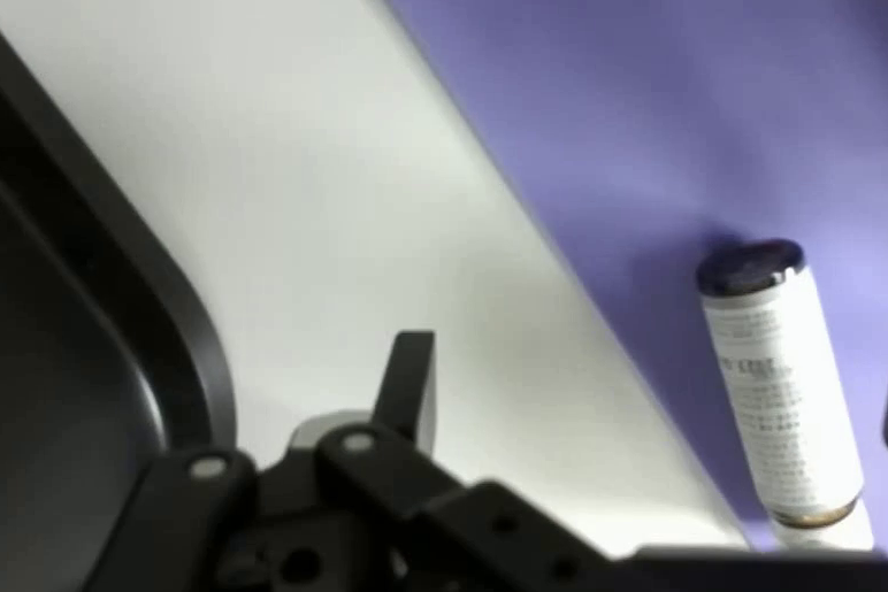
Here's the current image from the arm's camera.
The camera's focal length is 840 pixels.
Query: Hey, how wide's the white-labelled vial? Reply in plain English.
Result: Width-wise, the white-labelled vial comes in at 2.3 cm.
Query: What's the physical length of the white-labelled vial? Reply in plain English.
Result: The longest visible dimension of the white-labelled vial is 6.6 cm.
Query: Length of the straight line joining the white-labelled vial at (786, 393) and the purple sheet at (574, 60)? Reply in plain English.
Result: The 3D distance between the white-labelled vial and the purple sheet comes to 8.5 cm.
